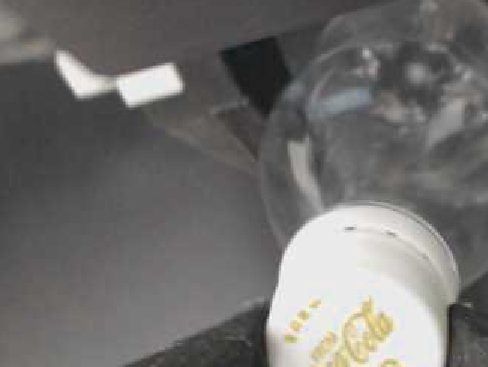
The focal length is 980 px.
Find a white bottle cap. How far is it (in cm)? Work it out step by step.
Location: (368, 283)
Opposite edges: (273, 299), (446, 330)
Size in the image = sqrt((446 - 273)^2 + (330 - 299)^2) = 176 px
True size: about 2.8 cm
Depth = focal length * true size / size in the image = 980 * 2.8 / 176 = 15.6 cm
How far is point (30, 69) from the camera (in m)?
0.351
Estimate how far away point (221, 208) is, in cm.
36.2
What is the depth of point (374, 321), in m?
0.156
